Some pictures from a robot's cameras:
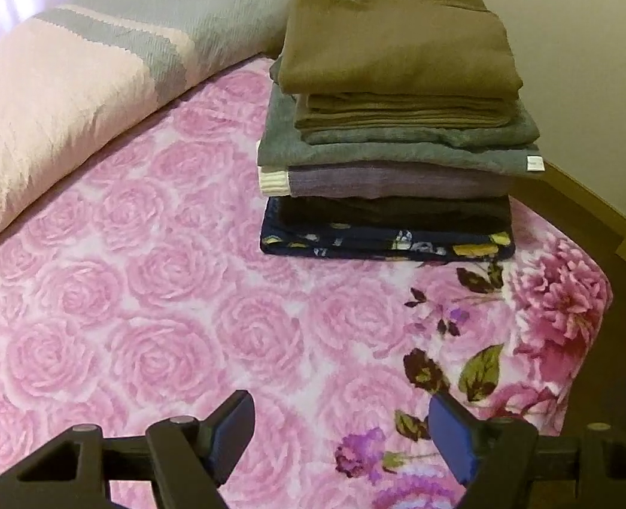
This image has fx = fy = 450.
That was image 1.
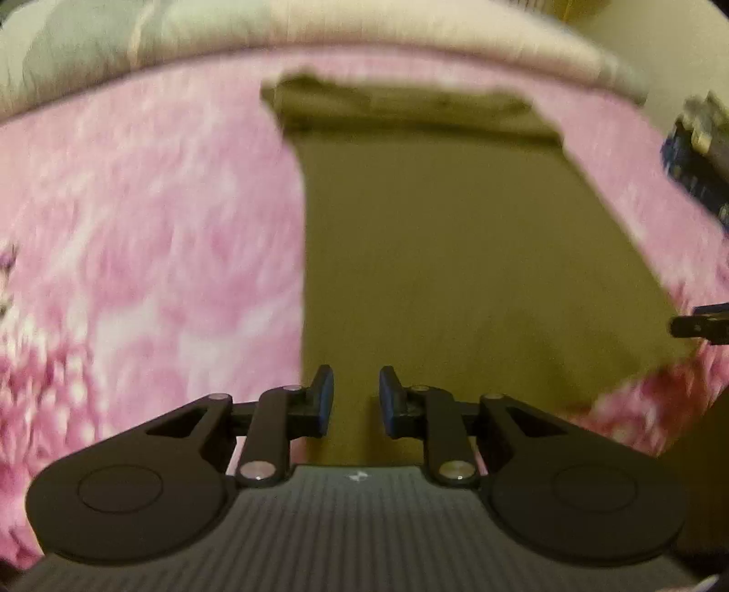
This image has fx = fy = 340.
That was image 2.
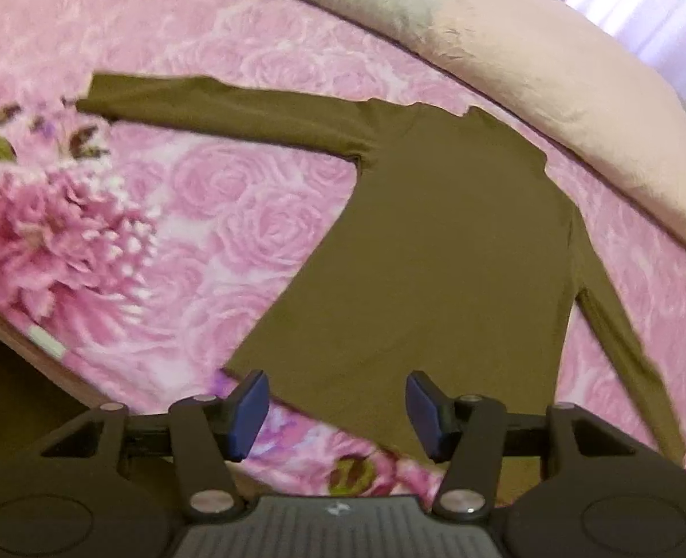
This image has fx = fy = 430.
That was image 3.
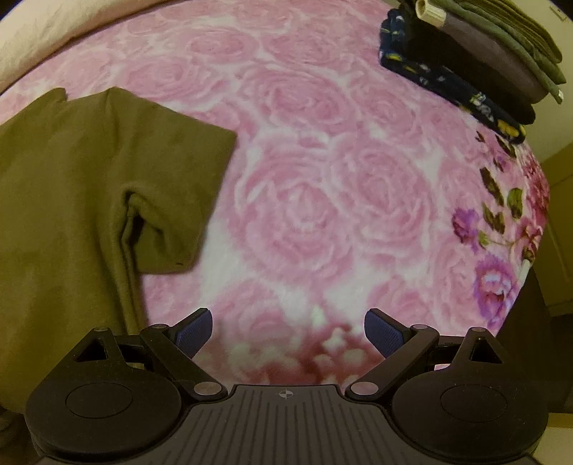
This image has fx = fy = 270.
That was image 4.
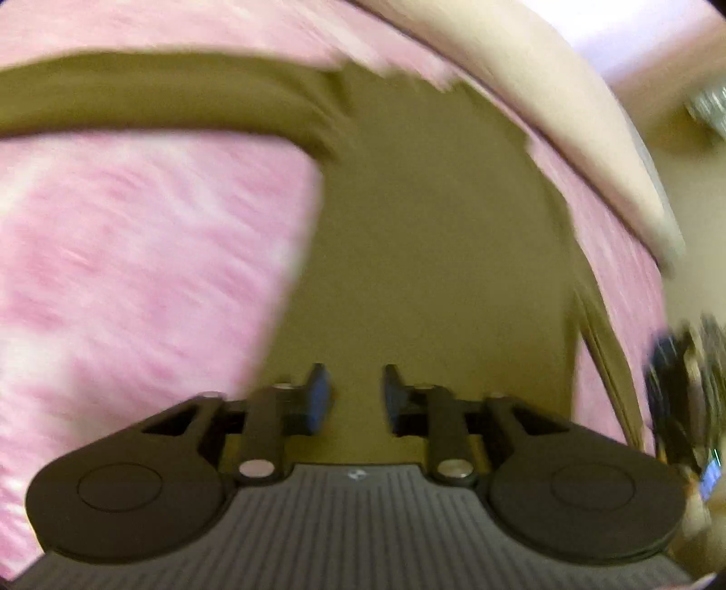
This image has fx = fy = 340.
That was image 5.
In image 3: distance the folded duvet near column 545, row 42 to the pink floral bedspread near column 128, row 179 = 88.0 centimetres
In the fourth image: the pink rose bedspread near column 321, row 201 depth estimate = 24.2 centimetres
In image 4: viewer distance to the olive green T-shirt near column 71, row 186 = 17.3 centimetres
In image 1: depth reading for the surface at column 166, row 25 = 77.3 centimetres
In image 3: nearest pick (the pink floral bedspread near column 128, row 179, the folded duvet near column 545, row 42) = The pink floral bedspread
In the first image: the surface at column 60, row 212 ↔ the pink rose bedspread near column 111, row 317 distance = 24.7 centimetres
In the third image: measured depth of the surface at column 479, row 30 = 70.7 centimetres
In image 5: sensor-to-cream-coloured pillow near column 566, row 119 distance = 48.5 centimetres
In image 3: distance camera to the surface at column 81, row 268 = 39.7 centimetres
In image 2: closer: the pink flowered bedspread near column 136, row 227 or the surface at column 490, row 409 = The surface at column 490, row 409
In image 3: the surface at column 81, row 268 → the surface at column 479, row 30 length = 78.8 centimetres
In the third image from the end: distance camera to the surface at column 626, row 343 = 59.4 centimetres
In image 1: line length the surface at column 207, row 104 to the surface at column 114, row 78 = 18.4 centimetres
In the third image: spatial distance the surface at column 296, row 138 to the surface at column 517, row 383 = 43.1 centimetres
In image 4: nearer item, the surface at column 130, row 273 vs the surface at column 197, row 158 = The surface at column 130, row 273
